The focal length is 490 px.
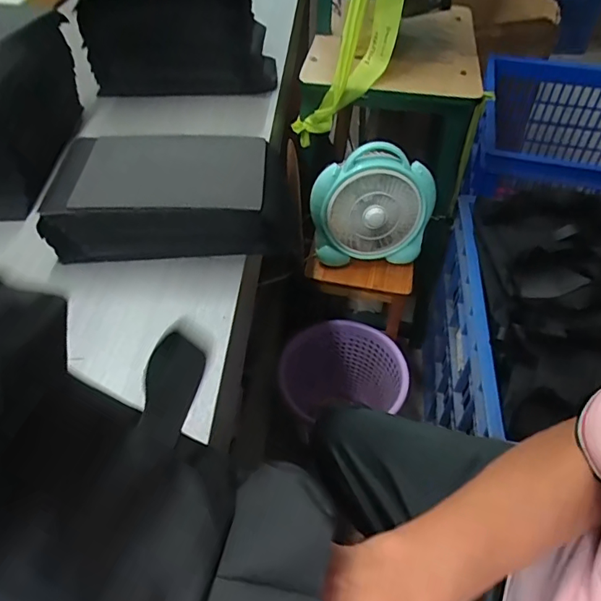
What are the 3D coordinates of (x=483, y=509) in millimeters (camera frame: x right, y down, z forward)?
(121, 138, 324)

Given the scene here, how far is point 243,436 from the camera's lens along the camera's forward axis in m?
1.045

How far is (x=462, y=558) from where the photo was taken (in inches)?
11.89

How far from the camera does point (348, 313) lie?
1431 mm

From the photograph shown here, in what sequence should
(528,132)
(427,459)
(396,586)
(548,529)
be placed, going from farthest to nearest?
(528,132)
(427,459)
(548,529)
(396,586)

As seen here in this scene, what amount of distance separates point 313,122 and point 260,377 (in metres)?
0.567

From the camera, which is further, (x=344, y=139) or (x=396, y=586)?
(x=344, y=139)

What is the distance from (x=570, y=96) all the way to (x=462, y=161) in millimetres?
488

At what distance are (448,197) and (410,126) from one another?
0.387 metres

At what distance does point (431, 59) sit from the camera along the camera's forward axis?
94.3 cm

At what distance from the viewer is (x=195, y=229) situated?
57.9 cm

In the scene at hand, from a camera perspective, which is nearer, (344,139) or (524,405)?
(524,405)

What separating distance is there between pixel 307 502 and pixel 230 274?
1.189ft

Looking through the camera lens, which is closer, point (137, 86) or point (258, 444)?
point (137, 86)

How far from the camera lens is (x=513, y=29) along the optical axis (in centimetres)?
152.7

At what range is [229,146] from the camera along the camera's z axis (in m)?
0.628

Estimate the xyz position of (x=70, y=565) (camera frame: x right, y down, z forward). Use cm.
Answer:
(-10.8, 12.5, 23.1)

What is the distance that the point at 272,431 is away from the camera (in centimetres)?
109.6

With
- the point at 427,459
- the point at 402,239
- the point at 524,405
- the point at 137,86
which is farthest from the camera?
the point at 402,239

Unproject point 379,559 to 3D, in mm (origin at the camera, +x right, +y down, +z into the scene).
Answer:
(47, 154, 292)

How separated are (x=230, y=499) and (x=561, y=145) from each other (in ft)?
5.891

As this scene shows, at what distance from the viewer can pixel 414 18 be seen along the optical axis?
94.6 centimetres

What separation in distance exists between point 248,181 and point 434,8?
2.049ft
